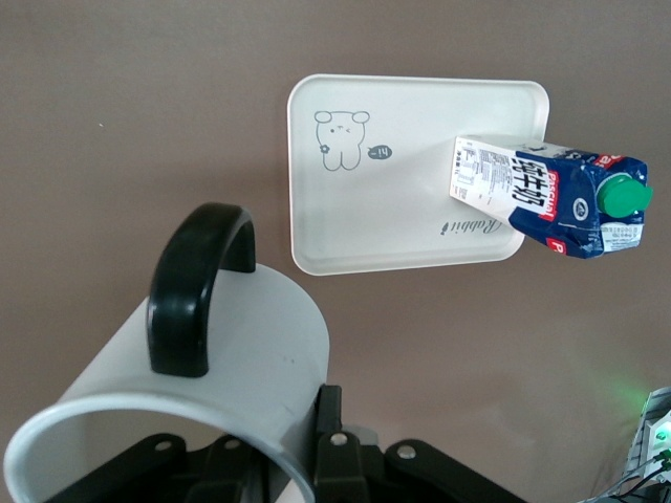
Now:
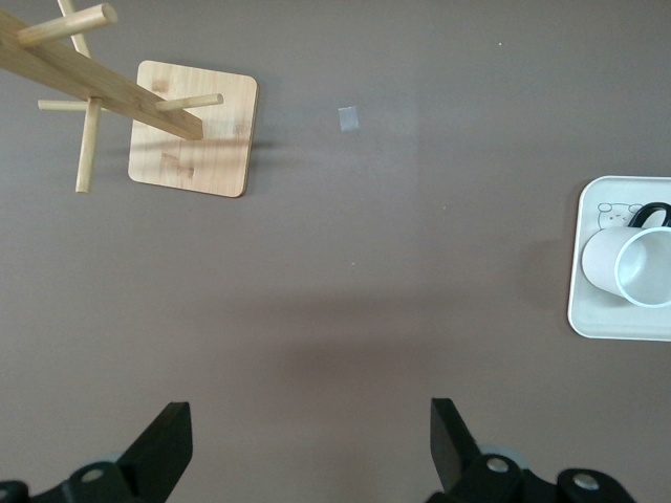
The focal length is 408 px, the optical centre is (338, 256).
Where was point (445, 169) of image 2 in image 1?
[85, 65]
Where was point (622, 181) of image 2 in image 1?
[340, 82]
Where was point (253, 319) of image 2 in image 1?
out of view
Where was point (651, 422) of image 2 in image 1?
[390, 348]
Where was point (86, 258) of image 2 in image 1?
out of view
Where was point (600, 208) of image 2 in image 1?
[317, 117]
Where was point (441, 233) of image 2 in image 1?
[104, 162]
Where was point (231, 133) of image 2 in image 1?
out of view
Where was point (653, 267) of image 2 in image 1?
[384, 189]
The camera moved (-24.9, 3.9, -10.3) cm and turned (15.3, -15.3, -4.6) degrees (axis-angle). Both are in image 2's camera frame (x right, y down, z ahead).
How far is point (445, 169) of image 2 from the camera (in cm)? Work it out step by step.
Same point in image 1: (85, 65)
Lens distortion: small
Corrected for the turn = (85, 65) rotated by (-15.3, 15.3, 4.6) degrees = (239, 187)
Shift in x = 239 - 445 = -206 px
Pixels from centre = 239 - 338 = -99 px
Depth = (focal length * move right - pixels from centre * move ahead) / shift = (408 * (-24.9) - (-99) * (-10.3)) / (-206) = (-10159.2 - 1019.7) / (-206) = -11178.9 / (-206) = 54.3 cm
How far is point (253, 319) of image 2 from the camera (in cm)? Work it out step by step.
Same point in image 1: out of view, so can't triangulate
Depth ~ 57.5 cm
